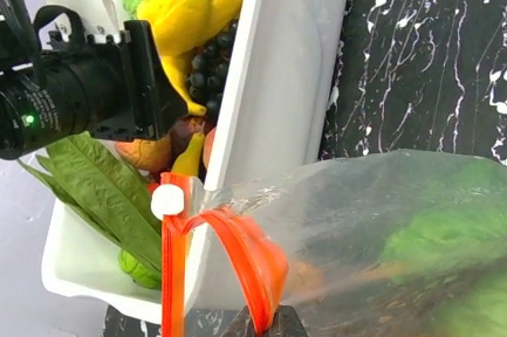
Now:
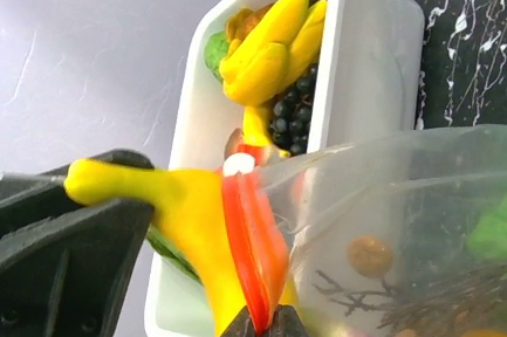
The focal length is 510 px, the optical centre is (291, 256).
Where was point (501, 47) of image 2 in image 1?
[415, 25]
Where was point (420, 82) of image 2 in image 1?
[339, 51]
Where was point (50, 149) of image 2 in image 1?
out of view
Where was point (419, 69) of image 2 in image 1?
[339, 39]
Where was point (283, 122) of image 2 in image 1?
[201, 76]
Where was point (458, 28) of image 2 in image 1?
[378, 3]
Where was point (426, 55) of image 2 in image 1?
[346, 26]
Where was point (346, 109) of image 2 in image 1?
[263, 66]
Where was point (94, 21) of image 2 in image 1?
out of view
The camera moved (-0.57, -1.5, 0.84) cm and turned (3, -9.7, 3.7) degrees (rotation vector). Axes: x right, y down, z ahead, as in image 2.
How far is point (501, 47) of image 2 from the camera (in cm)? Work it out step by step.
In image 1: (415, 25)
Lens distortion: small
With the camera's turn undone = (415, 25) rotated by (-3, 9.7, -3.7) degrees = (492, 34)
Disparity in y = 34 - 47 = -13 px
Pixels from centre = 34 - 256 = -222 px
Depth = (focal length * move down - pixels from centre * move ahead) / disparity = (510 * (-1.5) - (-222) * 0.84) / (-13) = (-765 - (-186.48)) / (-13) = -578.52 / (-13) = 44.5 cm
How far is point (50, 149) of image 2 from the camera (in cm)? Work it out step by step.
In image 1: out of view, so can't triangulate
Depth by eye: about 70.7 cm
